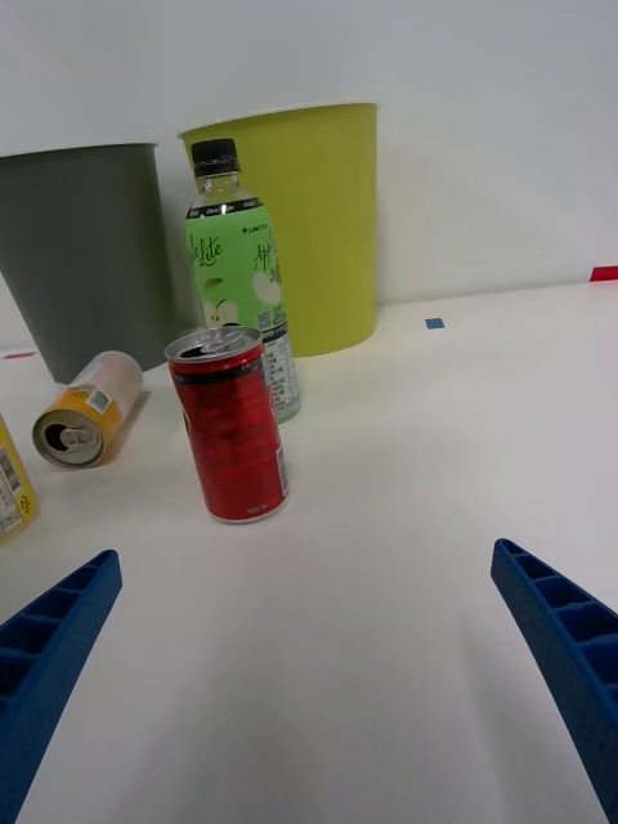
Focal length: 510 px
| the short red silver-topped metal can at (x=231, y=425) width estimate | 50 mm |
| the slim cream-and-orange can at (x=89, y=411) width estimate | 54 mm |
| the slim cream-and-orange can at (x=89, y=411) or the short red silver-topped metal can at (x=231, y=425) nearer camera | the short red silver-topped metal can |
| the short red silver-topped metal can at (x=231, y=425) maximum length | 114 mm |
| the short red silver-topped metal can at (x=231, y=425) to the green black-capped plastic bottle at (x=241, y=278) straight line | 130 mm |
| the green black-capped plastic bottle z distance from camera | 349 mm |
